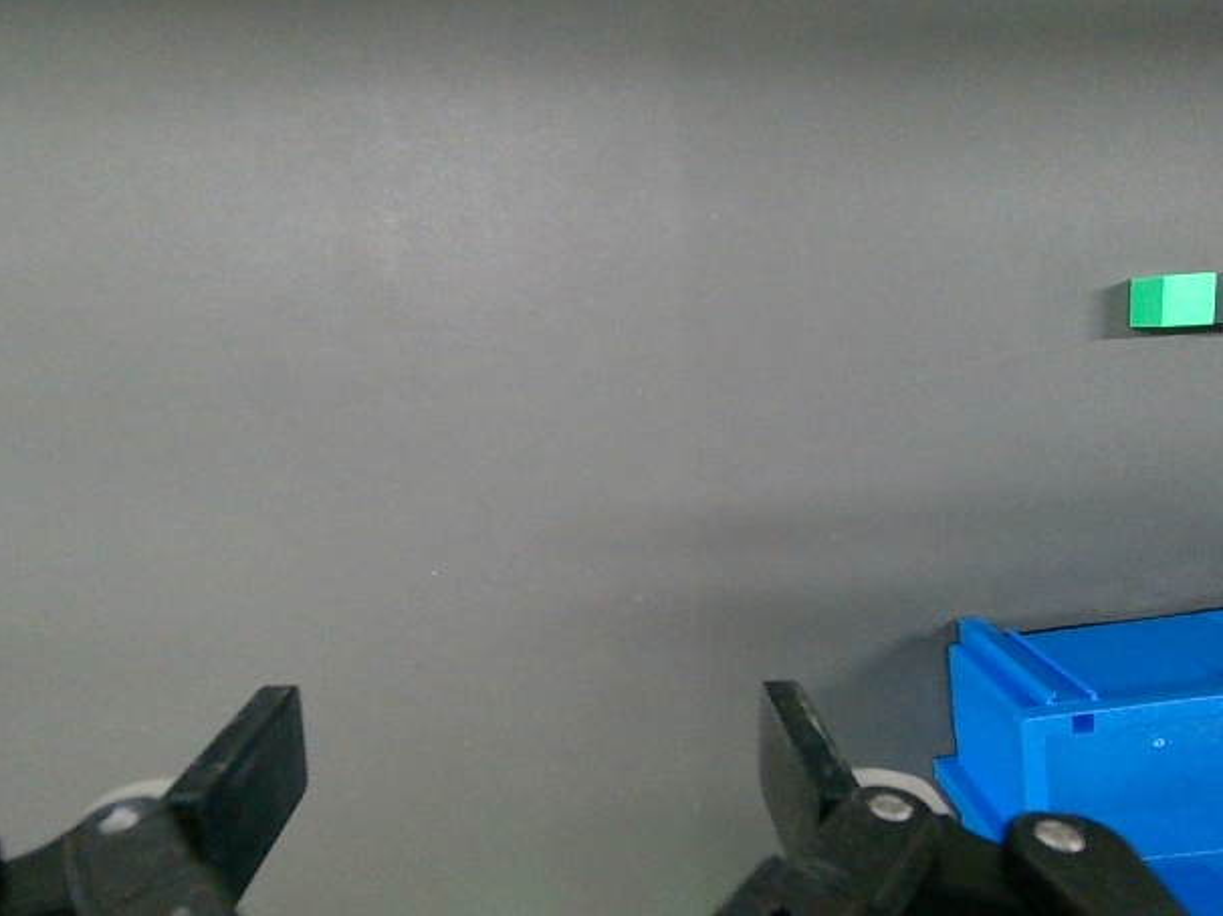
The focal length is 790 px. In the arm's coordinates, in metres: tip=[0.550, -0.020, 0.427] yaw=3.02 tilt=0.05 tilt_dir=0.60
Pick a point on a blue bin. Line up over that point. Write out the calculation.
Blue bin: at (1094, 723)
Where the gripper would land: (591, 454)
Offset right in the picture ~ 0.300 m
Offset up in the picture ~ -0.148 m
Picture right, in the arm's axes = (cos(yaw), sin(yaw)) = (cos(3.02), sin(3.02)) = (-0.993, 0.121)
Picture up, in the arm's axes = (-sin(yaw), cos(yaw)) = (-0.121, -0.993)
Move = offset right * picture right + offset up * picture up = 0.300 * (-0.993, 0.121) + (-0.148) * (-0.121, -0.993) = (-0.280, 0.183) m
Goal = tip + move = (0.550, -0.020) + (-0.280, 0.183) = (0.270, 0.163) m
Length of the move = sqrt((-0.280)**2 + 0.183**2) = 0.334 m
Already lined up (within 0.02 m)? 0.334 >= 0.02, so no
